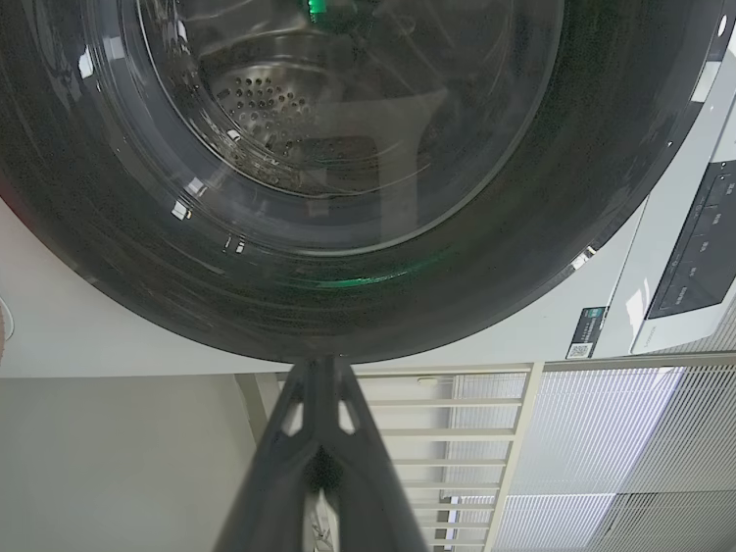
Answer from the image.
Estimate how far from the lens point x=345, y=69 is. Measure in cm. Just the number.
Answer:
34.0
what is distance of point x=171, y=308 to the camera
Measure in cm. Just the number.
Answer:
37.5
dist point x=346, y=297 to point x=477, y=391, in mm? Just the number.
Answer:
1454
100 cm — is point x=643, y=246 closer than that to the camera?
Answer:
yes
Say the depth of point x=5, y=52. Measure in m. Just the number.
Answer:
0.267
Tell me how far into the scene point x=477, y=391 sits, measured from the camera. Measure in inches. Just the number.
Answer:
68.1
